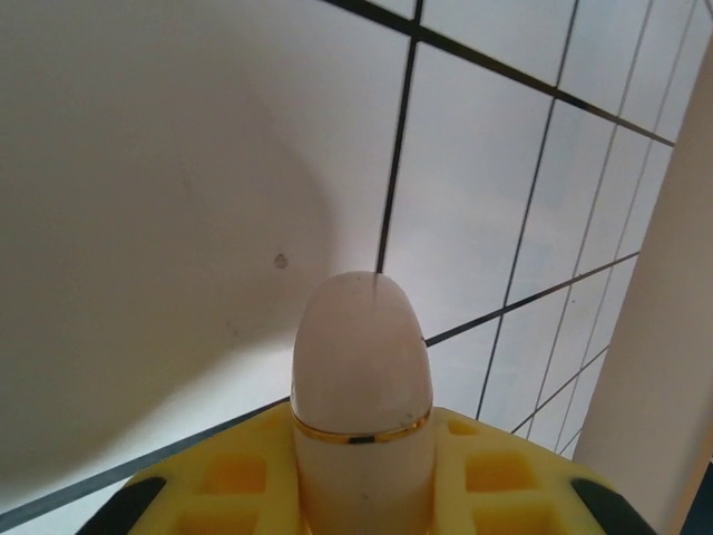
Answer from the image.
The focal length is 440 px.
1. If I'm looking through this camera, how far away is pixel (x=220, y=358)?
That's 3.9 inches.
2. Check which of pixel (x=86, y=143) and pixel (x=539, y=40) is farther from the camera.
Pixel (x=539, y=40).
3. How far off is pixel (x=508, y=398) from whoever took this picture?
Maybe 10.2 inches.
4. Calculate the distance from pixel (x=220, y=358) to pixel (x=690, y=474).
I'd say 22.9 inches.
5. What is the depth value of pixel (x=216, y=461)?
I'd estimate 2.7 inches.
